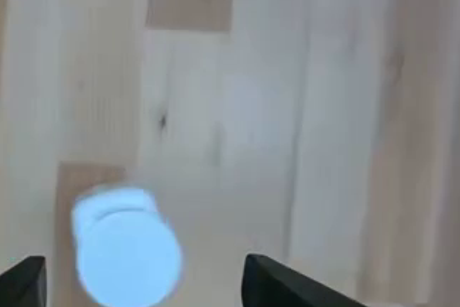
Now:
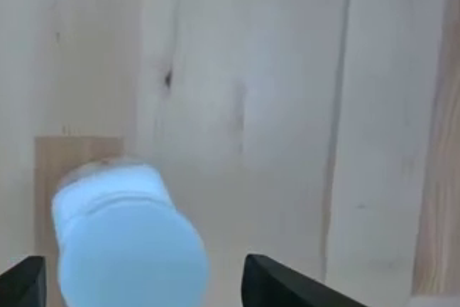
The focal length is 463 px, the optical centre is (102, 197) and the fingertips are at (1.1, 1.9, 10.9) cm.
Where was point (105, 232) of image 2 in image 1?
[112, 231]
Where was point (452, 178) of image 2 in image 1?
[389, 202]
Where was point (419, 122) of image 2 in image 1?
[362, 158]
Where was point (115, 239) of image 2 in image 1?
[119, 236]
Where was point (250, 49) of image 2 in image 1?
[228, 99]
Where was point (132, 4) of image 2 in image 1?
[137, 64]
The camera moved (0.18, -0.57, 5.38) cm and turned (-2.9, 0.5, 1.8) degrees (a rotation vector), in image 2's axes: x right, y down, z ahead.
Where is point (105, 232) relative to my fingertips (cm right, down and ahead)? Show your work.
Same point in image 1: (112, 231)
Lens distortion: small
Corrected for the turn = (112, 231) rotated by (2.9, -0.5, -1.8) degrees = (109, 207)
Parallax in y = 207 - 232 = -25 px
Pixels from centre = 207 - 197 = 10 px
Depth = (focal length · move down - pixels from centre · move ahead) / parallax = (463 · (-0.57) - 10 · 5.38) / (-25) = (-263.91 - 53.8) / (-25) = -317.71 / (-25) = 12.7 cm
Right of the camera = (x - centre x) · depth / focal length = (105 - 102) · 12.7 / 463 = 0.1 cm
Down from the camera = (y - centre y) · depth / focal length = (232 - 197) · 12.7 / 463 = 1.0 cm
From the fingertips = (right, down, depth) - fingertips = (0.1, 1.0, 12.7) - (1.1, 1.9, 10.9) = (-1.0, -0.9, 1.8) cm
Would the fingertips close on that exact spot? no
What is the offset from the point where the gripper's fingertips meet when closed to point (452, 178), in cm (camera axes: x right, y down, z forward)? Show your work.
Same point in image 1: (389, 202)
Lens distortion: small
Corrected for the turn = (389, 202) rotated by (2.9, -0.5, -1.8) degrees = (383, 170)
Parallax in x = 383 - 452 = -69 px
Pixels from centre = 383 - 102 = 281 px
Depth = (focal length · move right - pixels from centre · move ahead) / parallax = (463 · 0.18 - 281 · 5.38) / (-69) = (83.34 - 1511.78) / (-69) = -1428.44 / (-69) = 20.7 cm
Right of the camera ≈ 15.9 cm
Down from the camera ≈ -0.9 cm
From the fingertips = (right, down, depth) - fingertips = (15.9, -0.9, 20.7) - (1.1, 1.9, 10.9) = (14.8, -2.8, 9.8) cm
Would the fingertips close on that exact spot? no
